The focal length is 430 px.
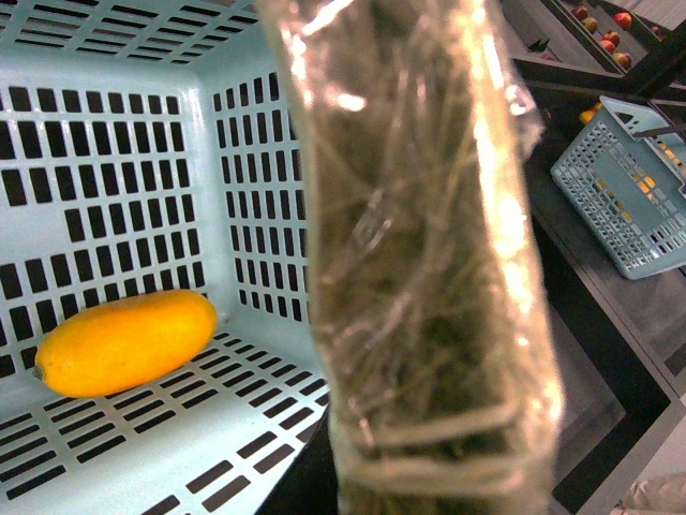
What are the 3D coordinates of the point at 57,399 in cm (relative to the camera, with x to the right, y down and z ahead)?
(-18.3, 9.3, 26.4)

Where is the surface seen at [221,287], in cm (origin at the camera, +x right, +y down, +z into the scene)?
(-10.3, 2.8, 34.8)

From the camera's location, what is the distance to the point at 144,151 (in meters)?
0.297

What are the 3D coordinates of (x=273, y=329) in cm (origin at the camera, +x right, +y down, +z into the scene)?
(-5.5, 5.8, 32.0)

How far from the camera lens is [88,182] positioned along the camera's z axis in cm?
27.5

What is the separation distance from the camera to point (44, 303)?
268 mm

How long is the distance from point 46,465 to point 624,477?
60.0cm

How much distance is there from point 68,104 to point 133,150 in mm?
45

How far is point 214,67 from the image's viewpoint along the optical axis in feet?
0.950

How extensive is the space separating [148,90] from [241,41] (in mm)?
79

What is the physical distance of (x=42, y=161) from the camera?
25.6 centimetres

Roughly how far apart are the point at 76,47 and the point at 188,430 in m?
0.226

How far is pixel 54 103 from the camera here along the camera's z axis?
0.254 m

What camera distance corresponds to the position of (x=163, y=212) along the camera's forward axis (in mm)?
314

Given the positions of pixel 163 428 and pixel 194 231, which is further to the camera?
pixel 194 231

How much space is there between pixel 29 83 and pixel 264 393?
22.9cm

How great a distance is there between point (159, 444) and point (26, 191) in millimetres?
169

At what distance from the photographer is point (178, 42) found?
10.02 inches

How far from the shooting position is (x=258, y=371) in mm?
287
